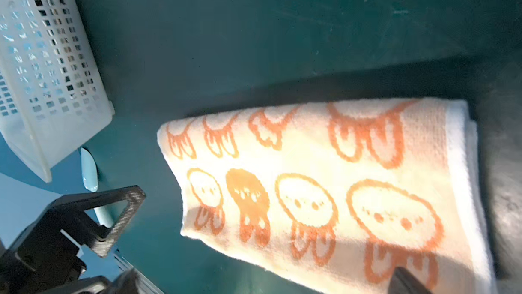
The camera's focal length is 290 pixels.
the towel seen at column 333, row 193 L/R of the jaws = right
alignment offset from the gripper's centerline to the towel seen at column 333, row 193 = 4.7 centimeters to the right, 2.4 centimeters down
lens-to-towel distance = 17.1 centimeters
